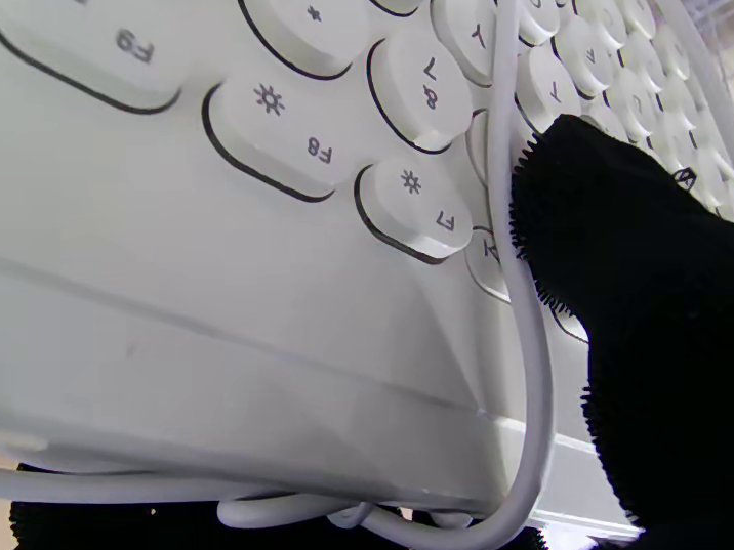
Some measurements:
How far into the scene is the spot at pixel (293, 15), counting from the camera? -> 3.5 inches
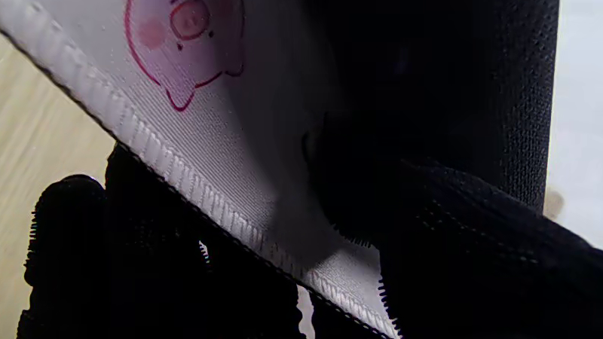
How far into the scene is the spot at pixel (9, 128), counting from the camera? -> 7.2 inches
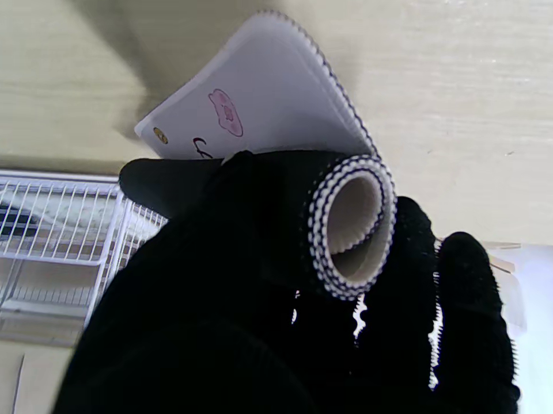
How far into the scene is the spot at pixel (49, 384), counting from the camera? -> 18.7 inches
